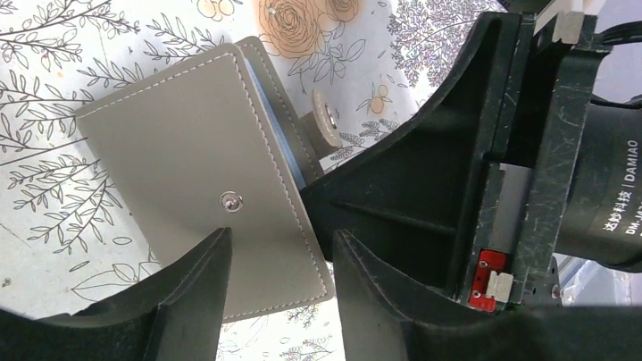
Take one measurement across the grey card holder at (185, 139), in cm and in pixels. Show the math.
True span ≈ 10.1 cm
Edge pixels: (163, 72), (281, 310)
Apparent span = √((281 - 163)² + (310 - 72)²) = 266 px
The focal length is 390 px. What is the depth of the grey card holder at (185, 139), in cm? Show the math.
Depth = focal length · true span / apparent span = 390 · 10.1 / 266 = 14.8 cm
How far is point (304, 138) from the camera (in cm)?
15.9
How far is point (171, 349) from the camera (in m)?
0.074
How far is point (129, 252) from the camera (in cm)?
16.6
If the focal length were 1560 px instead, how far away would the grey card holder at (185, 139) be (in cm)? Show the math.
Depth = focal length · true span / apparent span = 1560 · 10.1 / 266 = 59.2 cm
